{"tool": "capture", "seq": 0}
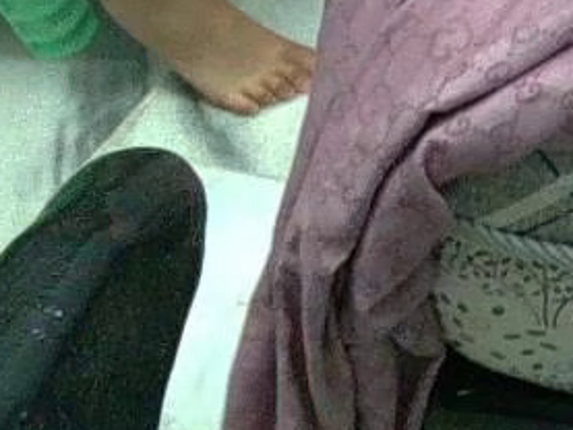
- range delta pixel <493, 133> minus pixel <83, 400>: 7.0 inches
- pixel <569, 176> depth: 10.7 inches
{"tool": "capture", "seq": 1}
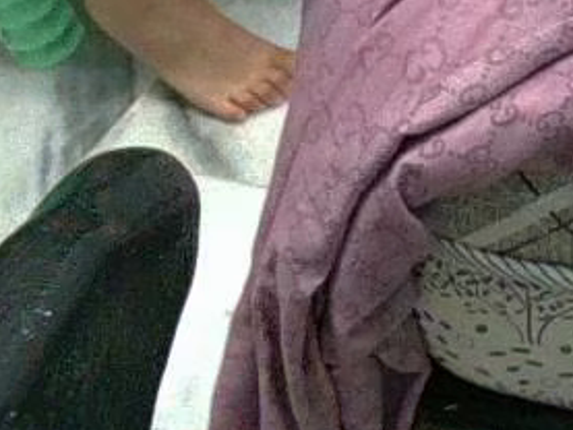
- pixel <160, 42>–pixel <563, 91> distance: 25.0 inches
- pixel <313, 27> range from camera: 12.4 inches
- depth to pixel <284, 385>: 15.1 inches
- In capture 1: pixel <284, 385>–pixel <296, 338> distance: 2.4 inches
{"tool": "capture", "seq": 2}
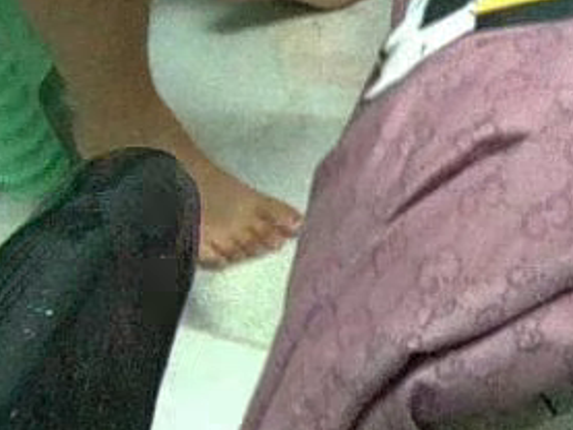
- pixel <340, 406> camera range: 10.3 inches
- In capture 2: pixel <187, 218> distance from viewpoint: 4.0 inches
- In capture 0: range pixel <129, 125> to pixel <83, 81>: 3.8 inches
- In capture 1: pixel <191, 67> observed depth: 33.1 inches
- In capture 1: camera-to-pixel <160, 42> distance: 32.2 inches
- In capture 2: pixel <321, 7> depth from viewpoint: 43.6 inches
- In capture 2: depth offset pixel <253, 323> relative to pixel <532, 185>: 22.8 inches
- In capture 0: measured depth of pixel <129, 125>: 36.2 inches
